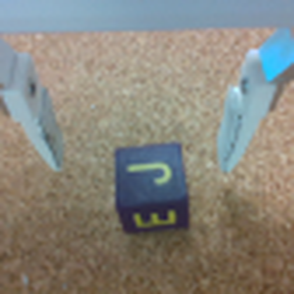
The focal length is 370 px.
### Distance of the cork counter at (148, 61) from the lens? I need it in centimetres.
That's 28.3 centimetres.

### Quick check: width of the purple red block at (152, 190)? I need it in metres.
roughly 0.035 metres

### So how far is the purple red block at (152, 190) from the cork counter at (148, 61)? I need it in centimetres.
13.3 centimetres

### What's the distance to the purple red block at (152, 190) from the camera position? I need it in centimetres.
It's about 18.3 centimetres away.

